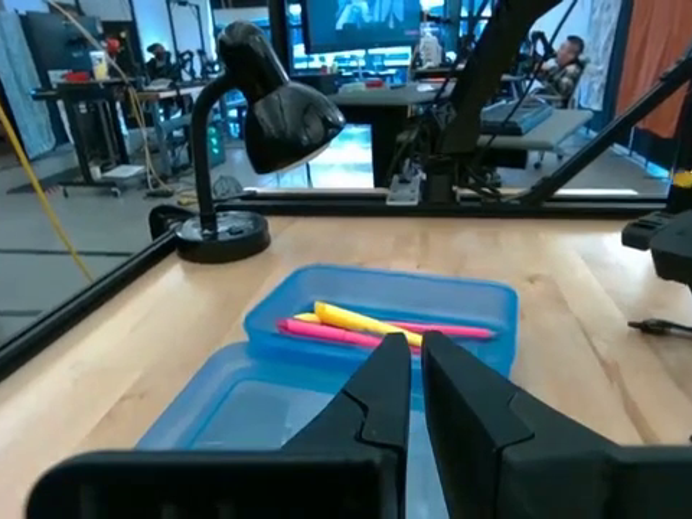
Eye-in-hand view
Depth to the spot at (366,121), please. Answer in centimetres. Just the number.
122.9
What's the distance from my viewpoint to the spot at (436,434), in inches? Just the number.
3.5
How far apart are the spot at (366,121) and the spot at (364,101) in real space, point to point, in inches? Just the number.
2.0
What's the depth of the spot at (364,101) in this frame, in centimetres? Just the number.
121.8
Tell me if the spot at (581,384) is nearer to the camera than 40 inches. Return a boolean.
true
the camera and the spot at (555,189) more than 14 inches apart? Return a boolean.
true
